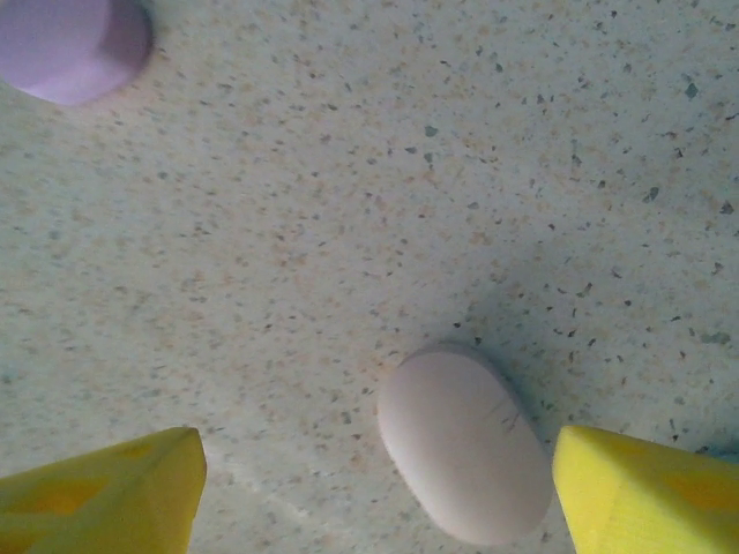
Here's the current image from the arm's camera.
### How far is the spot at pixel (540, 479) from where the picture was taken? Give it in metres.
0.129 m

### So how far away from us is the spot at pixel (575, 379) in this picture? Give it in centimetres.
14.3 cm

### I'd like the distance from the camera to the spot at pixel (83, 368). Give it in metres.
0.197 m

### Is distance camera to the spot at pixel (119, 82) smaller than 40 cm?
yep

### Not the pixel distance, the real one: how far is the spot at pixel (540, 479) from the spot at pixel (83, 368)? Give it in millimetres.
189 mm

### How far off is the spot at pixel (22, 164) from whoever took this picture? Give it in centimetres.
20.5 cm

